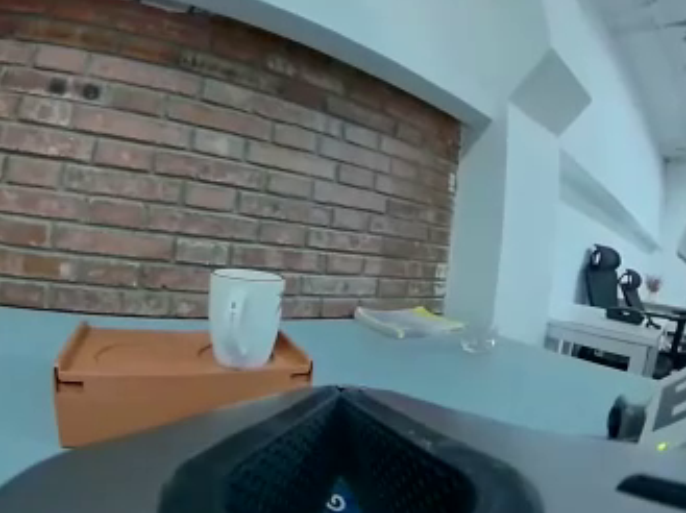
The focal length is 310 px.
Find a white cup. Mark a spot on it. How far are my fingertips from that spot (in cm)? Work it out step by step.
Where the fingertips would meet: at (350, 385), depth ≈ 11.0 cm
White cup: at (242, 315), depth ≈ 27.6 cm
Forward = object depth - fingertip depth = 27.6 - 11.0 = 16.6 cm
Right of the fingertips ≈ -8.6 cm
Down from the fingertips ≈ 1.5 cm
Distance = sqrt(forward^2 + right^2 + down^2) = sqrt(16.6^2 + (-8.6)^2 + 1.5^2) = 18.8 cm
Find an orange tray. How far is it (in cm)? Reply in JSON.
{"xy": [178, 380], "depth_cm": 24.6}
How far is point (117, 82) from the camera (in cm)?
52.7
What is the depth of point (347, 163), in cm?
80.6
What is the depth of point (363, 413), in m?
0.090
